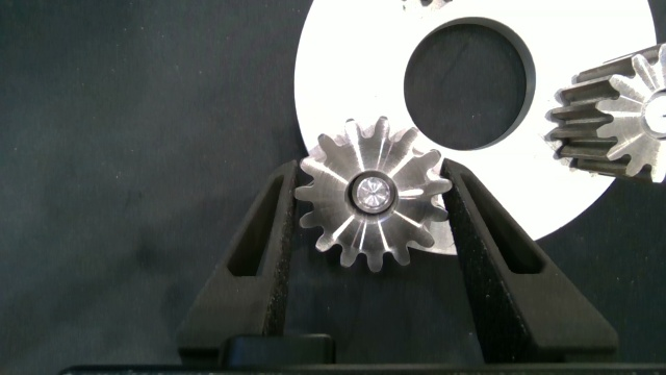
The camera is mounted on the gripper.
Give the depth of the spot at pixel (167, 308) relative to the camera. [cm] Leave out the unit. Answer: 16.3
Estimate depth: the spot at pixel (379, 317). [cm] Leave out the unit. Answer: 15.4
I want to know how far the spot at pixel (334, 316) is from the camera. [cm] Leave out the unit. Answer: 15.6
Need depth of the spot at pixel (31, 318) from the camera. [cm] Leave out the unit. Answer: 17.0
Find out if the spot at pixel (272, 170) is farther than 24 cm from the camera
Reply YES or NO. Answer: NO.
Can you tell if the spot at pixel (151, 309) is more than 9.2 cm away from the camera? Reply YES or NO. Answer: YES.
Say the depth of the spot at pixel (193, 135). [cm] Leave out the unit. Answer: 14.9
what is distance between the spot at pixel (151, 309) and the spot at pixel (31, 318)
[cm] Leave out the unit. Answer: 6.4
